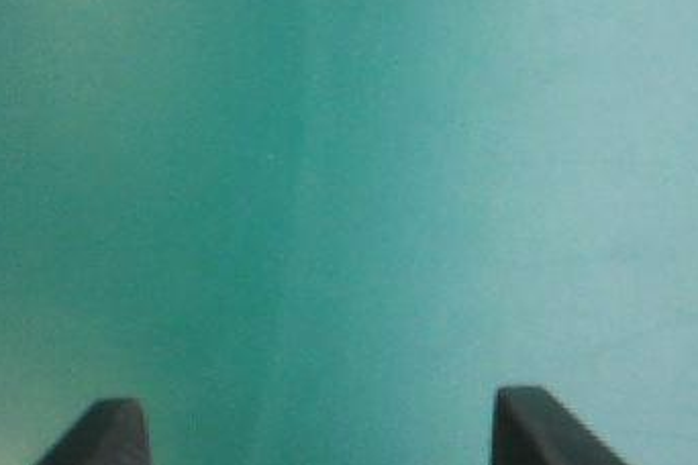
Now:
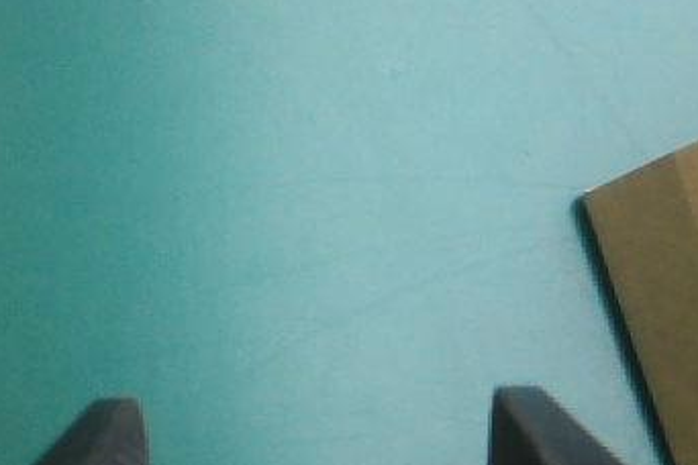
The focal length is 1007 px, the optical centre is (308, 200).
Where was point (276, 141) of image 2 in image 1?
[660, 120]
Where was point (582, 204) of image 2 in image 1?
out of view
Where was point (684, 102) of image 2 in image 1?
out of view
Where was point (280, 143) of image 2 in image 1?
[664, 123]
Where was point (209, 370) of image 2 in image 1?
[559, 340]
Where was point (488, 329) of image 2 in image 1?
out of view
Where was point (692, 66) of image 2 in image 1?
out of view
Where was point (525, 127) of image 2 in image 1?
out of view
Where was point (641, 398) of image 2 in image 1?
out of view
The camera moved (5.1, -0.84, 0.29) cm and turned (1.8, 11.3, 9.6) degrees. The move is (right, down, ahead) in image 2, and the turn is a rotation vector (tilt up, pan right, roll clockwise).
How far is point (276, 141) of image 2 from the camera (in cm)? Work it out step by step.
Match in image 1: (660, 120)
Lens distortion: small
With the camera's turn undone = (660, 120) rotated by (-1.8, -11.3, -9.6) degrees = (435, 116)
Shift in x = 435 - 276 = 159 px
Pixels from centre = 435 - 308 = 127 px
Depth = (focal length * move right - pixels from centre * move ahead) / shift = (1007 * 5.1 - 127 * 0.29) / 159 = (5135.7 - 36.83) / 159 = 5098.87 / 159 = 32.1 cm
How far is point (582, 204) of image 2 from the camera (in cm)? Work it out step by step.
Match in image 1: out of view, so can't triangulate
Depth ≈ 33.0 cm
